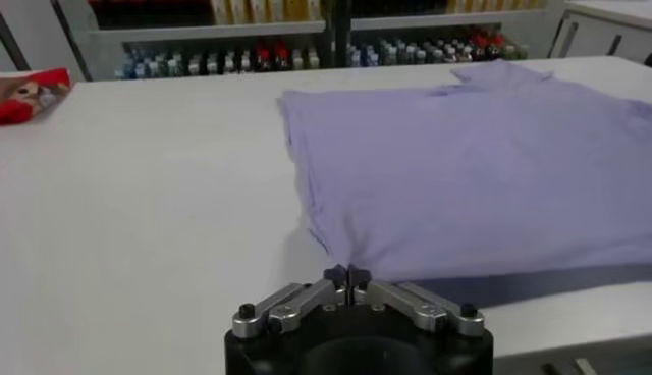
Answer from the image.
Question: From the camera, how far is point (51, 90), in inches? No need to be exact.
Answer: The camera is separated from point (51, 90) by 22 in.

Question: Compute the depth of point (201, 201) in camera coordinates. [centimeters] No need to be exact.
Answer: Point (201, 201) lies at roughly 37 cm from the camera.

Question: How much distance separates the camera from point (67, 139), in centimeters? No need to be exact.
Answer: The estimated depth of point (67, 139) from the camera is 47 cm.

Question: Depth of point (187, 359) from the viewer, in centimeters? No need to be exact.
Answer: From the viewpoint of this photo, point (187, 359) is 23 cm away.

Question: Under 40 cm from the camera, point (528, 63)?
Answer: no

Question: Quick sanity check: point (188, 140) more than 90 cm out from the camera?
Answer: no

